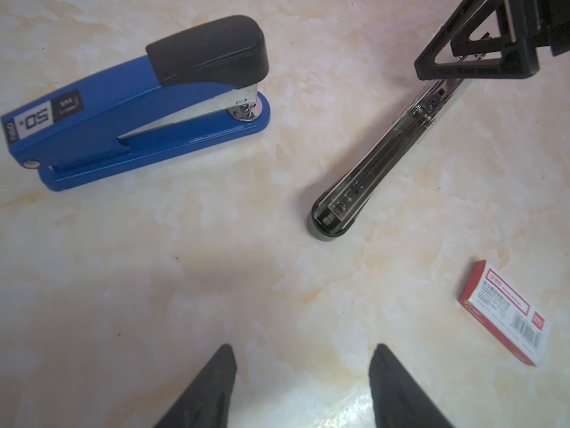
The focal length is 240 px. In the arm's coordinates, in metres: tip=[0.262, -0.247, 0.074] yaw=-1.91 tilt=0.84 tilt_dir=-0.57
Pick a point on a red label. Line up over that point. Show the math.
Red label: pixel (538, 319)
Spot straight below the gripper: (274, 342)
Error right in the picture ≈ 0.211 m
Error up in the picture ≈ 0.010 m
Picture right, in the arm's axes = (cos(yaw), sin(yaw)) = (cos(-1.91), sin(-1.91)) = (-0.333, -0.943)
Picture up, in the arm's axes = (-sin(yaw), cos(yaw)) = (0.943, -0.333)
Move = error right × picture right + error up × picture up = 0.211 × (-0.333, -0.943) + 0.010 × (0.943, -0.333) = (-0.061, -0.202) m
Target = tip + move = (0.262, -0.247) + (-0.061, -0.202) = (0.201, -0.449) m
Length of the move = √((-0.061)² + (-0.202)²) = 0.211 m
Lined up to begin with (within 0.02 m)? 0.211 ≥ 0.02, so no
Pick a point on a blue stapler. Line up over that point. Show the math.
Blue stapler: pixel (178, 101)
Spot straight below the gripper: (274, 342)
Error right in the picture ≈ -0.066 m
Error up in the picture ≈ 0.125 m
Picture right, in the arm's axes = (cos(yaw), sin(yaw)) = (cos(-1.91), sin(-1.91)) = (-0.333, -0.943)
Picture up, in the arm's axes = (-sin(yaw), cos(yaw)) = (0.943, -0.333)
Move = error right × picture right + error up × picture up = -0.066 × (-0.333, -0.943) + 0.125 × (0.943, -0.333) = (0.140, 0.021) m
Target = tip + move = (0.262, -0.247) + (0.140, 0.021) = (0.402, -0.226) m
Length of the move = √(0.140² + 0.021²) = 0.142 m
Lined up to begin with (within 0.02 m)? 0.142 ≥ 0.02, so no
